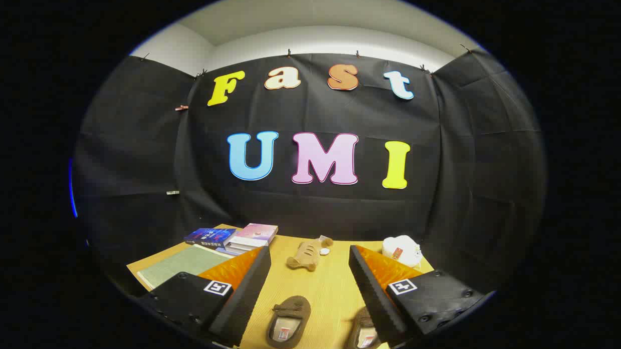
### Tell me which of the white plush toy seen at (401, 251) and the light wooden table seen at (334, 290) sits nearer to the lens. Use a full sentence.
Weighing the white plush toy seen at (401, 251) against the light wooden table seen at (334, 290) for camera distance, the nearer is the light wooden table.

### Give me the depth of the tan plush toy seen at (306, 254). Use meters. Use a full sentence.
Relative to the camera, the tan plush toy seen at (306, 254) sits at a depth of 0.561m.

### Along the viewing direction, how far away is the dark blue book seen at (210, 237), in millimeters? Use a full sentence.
In this image, the depth of the dark blue book seen at (210, 237) is roughly 625mm.

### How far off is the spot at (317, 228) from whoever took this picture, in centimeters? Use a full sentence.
The spot at (317, 228) is at a depth of 89.9cm.

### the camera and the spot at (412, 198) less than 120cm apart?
Yes.

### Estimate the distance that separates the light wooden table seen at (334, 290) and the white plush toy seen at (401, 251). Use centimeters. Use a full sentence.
A straight line from the light wooden table seen at (334, 290) to the white plush toy seen at (401, 251) would be 28.5cm long.

